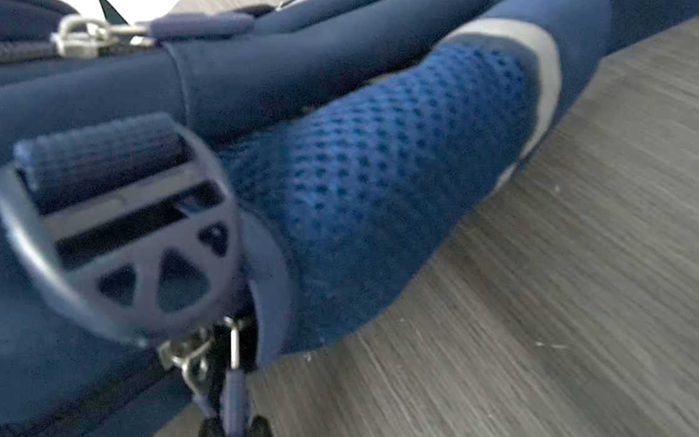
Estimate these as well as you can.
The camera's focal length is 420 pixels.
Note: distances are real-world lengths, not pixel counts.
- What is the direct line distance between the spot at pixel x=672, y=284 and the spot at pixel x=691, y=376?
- 2.9 centimeters
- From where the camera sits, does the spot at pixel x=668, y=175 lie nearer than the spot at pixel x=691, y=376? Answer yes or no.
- No
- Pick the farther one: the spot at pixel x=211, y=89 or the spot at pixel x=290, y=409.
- The spot at pixel x=290, y=409
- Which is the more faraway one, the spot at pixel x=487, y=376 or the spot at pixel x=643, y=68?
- The spot at pixel x=643, y=68
